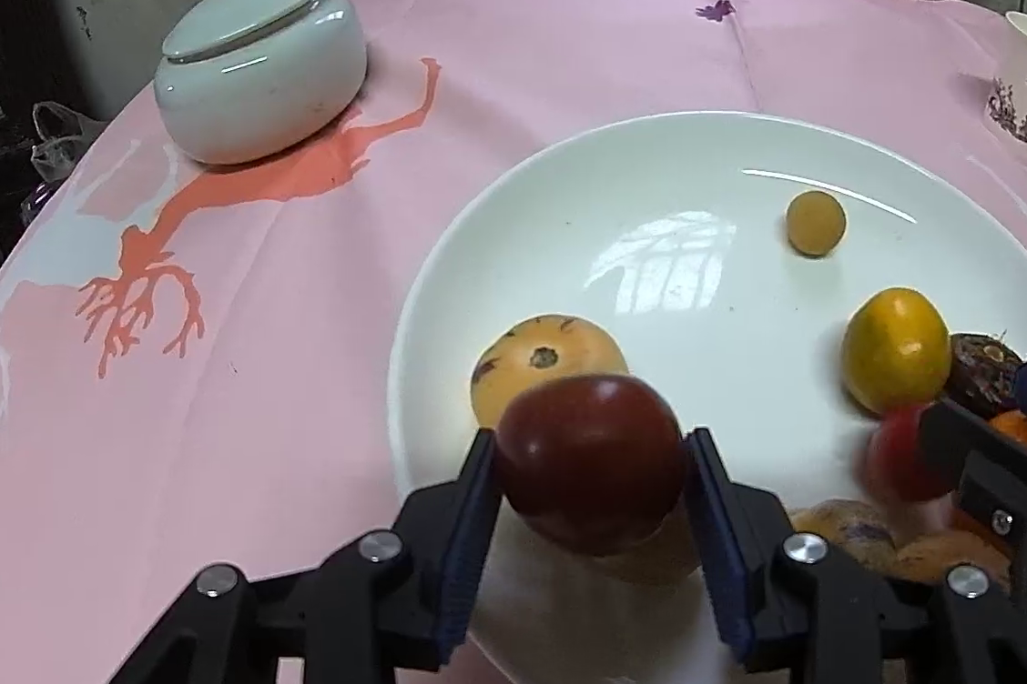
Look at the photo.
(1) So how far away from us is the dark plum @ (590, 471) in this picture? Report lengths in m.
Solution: ~0.096 m
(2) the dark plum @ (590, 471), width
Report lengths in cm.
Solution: ~3.6 cm
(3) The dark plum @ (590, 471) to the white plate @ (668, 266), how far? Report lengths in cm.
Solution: ~13.3 cm
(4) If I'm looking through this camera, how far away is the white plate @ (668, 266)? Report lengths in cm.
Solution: ~21.8 cm
